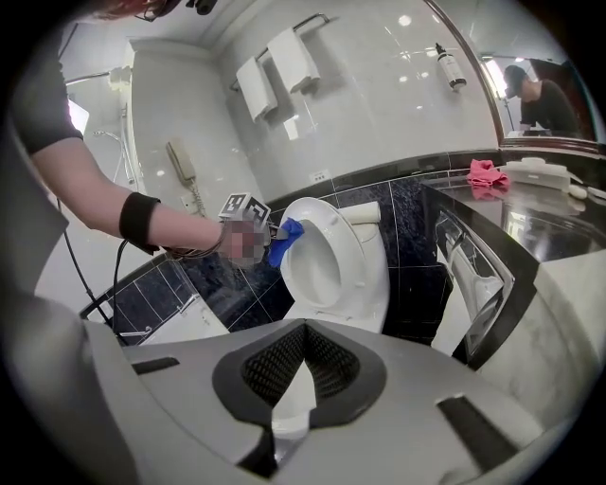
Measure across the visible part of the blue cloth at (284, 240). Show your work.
Real size ≈ 14.7 cm
Endpoints: (269, 262), (298, 222)
Apparent size = √((298 − 269)² + (262 − 222)²) = 49 px
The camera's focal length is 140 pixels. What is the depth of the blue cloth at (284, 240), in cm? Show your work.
Depth = focal length × real size ÷ apparent size = 140 × 14.7 ÷ 49 = 42.0 cm
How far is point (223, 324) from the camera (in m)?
0.596
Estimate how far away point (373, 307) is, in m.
0.507
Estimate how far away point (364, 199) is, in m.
0.563
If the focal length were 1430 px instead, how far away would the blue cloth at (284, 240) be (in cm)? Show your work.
Depth = focal length × real size ÷ apparent size = 1430 × 14.7 ÷ 49 = 429.0 cm
